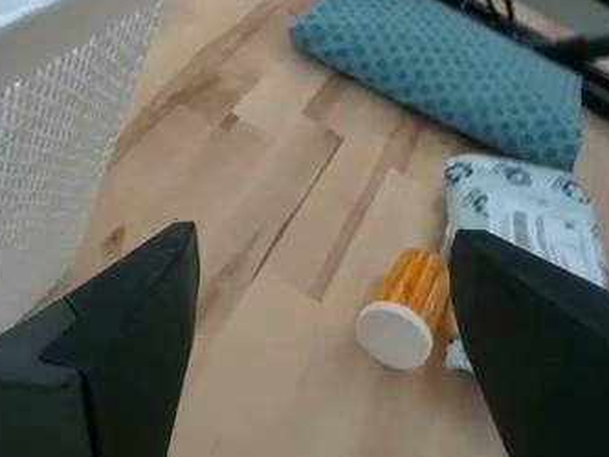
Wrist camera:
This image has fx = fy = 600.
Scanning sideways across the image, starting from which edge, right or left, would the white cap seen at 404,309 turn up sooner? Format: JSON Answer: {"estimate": "right"}
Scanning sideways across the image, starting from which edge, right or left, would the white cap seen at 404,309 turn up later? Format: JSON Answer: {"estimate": "left"}
